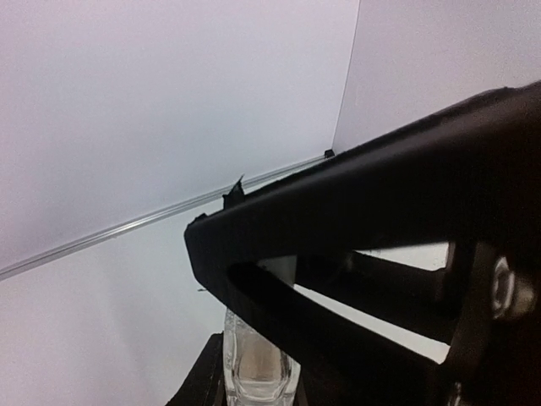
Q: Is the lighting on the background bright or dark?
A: Bright
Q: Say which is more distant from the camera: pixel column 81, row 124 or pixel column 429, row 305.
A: pixel column 81, row 124
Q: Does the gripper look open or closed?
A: Mostly closed
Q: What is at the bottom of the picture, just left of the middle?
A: A clear, shiny, bottle-like object
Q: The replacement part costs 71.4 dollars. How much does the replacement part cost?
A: The replacement part costs 71.4 dollars.
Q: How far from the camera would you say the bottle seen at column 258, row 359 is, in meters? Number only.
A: 0.069
